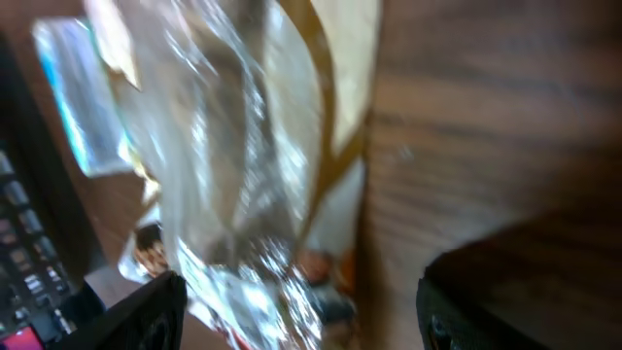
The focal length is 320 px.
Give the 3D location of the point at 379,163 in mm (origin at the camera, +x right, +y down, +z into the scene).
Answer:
(21, -3, 92)

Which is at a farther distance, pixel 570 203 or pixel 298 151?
pixel 298 151

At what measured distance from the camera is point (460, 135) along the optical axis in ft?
0.247

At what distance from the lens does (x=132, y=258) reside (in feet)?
0.579

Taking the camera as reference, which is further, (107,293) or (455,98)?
(107,293)

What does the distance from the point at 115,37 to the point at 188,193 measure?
59mm

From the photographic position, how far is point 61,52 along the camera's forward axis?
0.486ft

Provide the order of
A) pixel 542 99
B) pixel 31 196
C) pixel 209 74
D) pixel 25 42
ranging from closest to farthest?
pixel 542 99, pixel 209 74, pixel 25 42, pixel 31 196

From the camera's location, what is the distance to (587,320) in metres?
0.071

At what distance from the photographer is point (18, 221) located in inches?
14.07

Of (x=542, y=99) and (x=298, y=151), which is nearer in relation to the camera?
(x=542, y=99)

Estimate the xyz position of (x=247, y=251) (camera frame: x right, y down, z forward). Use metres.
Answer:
(-0.019, 0.024, 0.096)

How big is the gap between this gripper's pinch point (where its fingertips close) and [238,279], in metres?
0.023

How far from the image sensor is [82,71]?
15.1 centimetres

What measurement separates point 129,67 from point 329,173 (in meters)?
0.079

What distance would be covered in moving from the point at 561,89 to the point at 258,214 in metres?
0.077

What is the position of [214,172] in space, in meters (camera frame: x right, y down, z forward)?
(-0.029, 0.000, 0.096)

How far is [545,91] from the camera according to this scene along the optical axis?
62 mm

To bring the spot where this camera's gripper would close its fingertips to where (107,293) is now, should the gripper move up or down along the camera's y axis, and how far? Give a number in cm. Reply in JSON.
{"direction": "down", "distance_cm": 15.9}

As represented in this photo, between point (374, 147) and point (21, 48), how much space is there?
15.69 inches

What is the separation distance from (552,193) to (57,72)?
0.196 m

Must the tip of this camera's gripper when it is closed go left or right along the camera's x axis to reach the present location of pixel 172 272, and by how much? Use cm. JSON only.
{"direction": "left", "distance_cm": 3.9}

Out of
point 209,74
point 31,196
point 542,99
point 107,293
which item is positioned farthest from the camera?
point 107,293

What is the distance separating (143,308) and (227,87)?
0.058 m

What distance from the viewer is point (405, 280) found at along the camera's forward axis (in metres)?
0.101

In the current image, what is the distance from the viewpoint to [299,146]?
87 millimetres

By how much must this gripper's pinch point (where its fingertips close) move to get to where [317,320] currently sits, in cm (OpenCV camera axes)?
(0.3, 1.1, 0.4)
